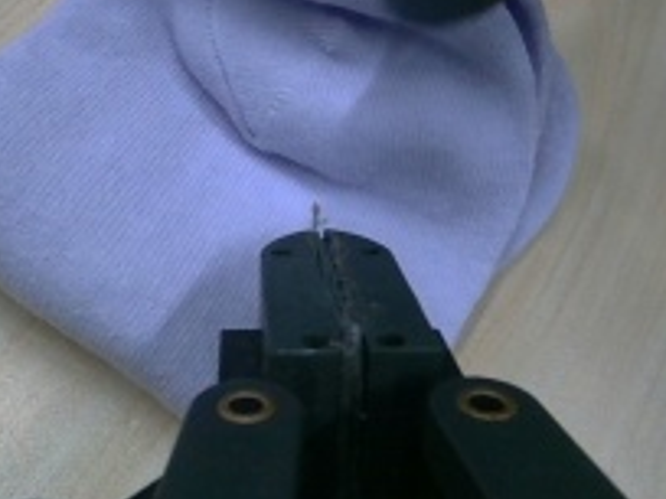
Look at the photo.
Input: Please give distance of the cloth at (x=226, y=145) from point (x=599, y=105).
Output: 9.3 cm.
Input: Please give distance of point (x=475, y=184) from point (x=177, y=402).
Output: 5.9 cm.
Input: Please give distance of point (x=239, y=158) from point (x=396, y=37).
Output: 3.5 cm.
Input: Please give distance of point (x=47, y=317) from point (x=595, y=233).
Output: 10.6 cm.
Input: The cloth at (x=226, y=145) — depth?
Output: 11.8 cm.
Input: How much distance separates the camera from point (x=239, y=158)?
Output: 11.6 cm.
